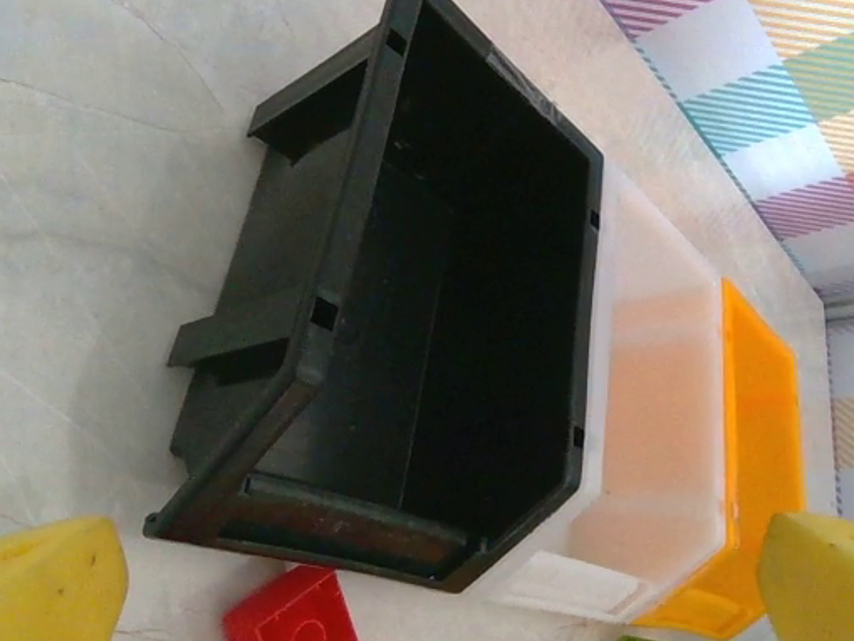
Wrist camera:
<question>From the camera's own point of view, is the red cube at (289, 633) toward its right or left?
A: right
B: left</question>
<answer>B: left</answer>
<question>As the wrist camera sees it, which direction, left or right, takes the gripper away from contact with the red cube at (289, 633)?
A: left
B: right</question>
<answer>B: right</answer>
